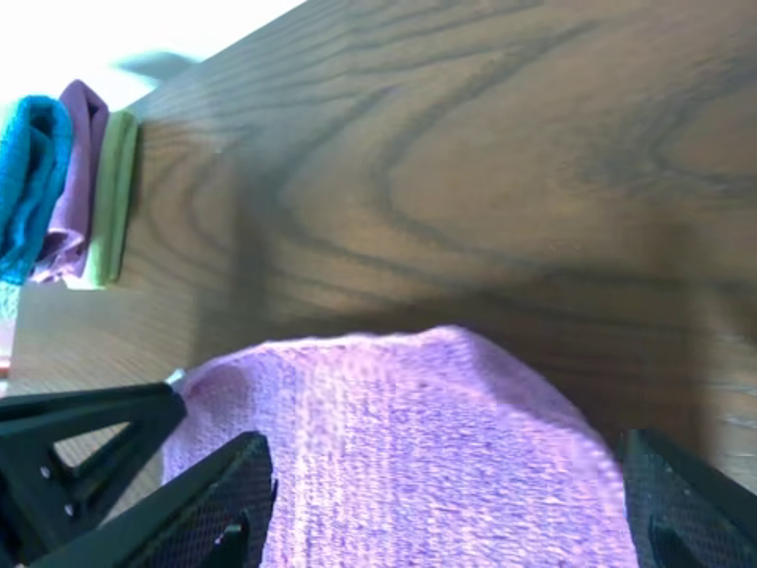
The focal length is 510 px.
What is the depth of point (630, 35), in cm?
14.4
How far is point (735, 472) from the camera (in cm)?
11.6
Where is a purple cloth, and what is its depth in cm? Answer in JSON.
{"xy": [65, 243], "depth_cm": 39.6}
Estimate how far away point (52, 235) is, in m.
0.394
